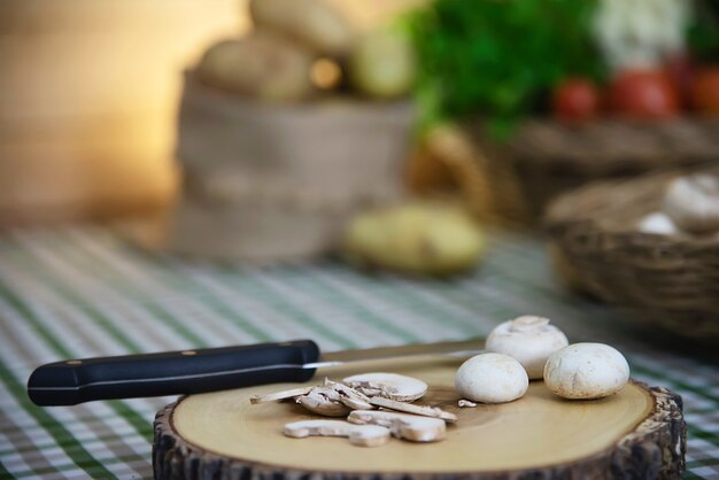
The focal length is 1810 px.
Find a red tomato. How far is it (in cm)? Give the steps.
Location: (644, 94)
Opposite edges: (611, 90), (678, 100)
Size in the image = √((678 - 611)² + (100 - 90)²) = 68 px
Real size ≈ 5.7 cm
Depth = focal length · real size / size in the image = 1810 · 5.7 / 68 = 151.7 cm
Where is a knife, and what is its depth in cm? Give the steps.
Location: (207, 371)
Opposite edges: (28, 385), (479, 343)
Size in the image = √((479 - 28)² + (385 - 343)²) = 453 px
Real size ≈ 21.9 cm
Depth = focal length · real size / size in the image = 1810 · 21.9 / 453 = 87.5 cm
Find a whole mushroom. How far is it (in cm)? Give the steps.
Location: (527, 342)
Opposite edges: (487, 338), (569, 343)
Size in the image = √((569 - 487)² + (343 - 338)²) = 82 px
Real size ≈ 4.1 cm
Depth = focal length · real size / size in the image = 1810 · 4.1 / 82 = 90.5 cm
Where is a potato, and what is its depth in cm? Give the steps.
Location: (415, 239)
Opposite edges: (343, 238), (484, 241)
Size in the image = √((484 - 343)² + (241 - 238)²) = 141 px
Real size ≈ 11.4 cm
Depth = focal length · real size / size in the image = 1810 · 11.4 / 141 = 146.3 cm
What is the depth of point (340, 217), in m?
1.571
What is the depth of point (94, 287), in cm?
143.8
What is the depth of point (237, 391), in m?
0.889
